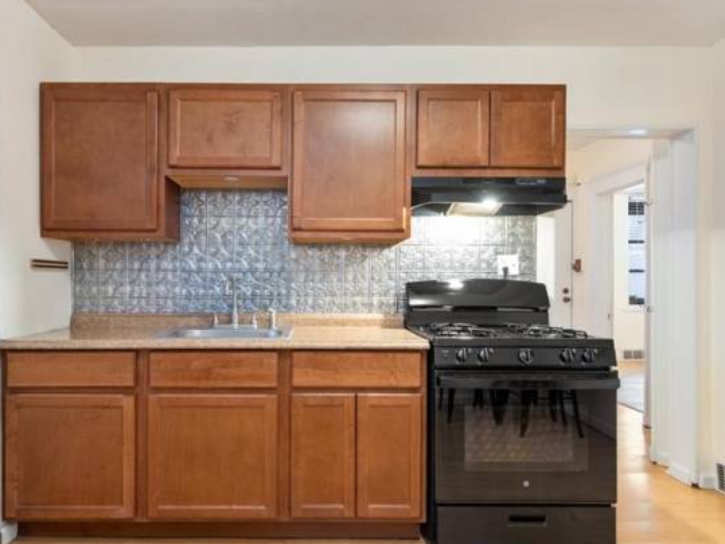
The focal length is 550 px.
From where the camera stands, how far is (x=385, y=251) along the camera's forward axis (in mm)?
3029

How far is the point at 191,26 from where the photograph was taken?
2.70 metres

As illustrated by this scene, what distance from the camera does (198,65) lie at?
9.63 feet

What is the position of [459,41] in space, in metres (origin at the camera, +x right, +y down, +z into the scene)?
(0.49, -1.19, 2.98)

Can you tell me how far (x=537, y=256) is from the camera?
10.3 ft

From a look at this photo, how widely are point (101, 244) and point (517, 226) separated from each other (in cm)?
225

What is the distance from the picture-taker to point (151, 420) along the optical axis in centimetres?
221

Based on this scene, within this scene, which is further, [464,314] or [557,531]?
[464,314]

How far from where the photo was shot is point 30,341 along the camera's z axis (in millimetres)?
2150

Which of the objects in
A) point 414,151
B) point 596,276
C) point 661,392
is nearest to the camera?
point 414,151

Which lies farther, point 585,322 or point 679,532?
point 585,322

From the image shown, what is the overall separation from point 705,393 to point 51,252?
3494 millimetres

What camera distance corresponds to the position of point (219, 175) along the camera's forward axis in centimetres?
261

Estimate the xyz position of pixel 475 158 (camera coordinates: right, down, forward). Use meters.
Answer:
(0.52, -0.53, 2.69)

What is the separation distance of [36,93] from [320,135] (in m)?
1.34

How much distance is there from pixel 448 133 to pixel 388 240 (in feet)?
1.87

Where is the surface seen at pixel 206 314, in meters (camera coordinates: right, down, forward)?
(-0.83, 0.23, 2.87)

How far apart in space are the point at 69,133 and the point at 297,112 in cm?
108

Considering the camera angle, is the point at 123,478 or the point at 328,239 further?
the point at 328,239

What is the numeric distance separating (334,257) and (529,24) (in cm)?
148

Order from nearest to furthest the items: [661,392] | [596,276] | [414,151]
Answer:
1. [414,151]
2. [661,392]
3. [596,276]

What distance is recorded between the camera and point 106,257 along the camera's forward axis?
2847mm

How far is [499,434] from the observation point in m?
2.28
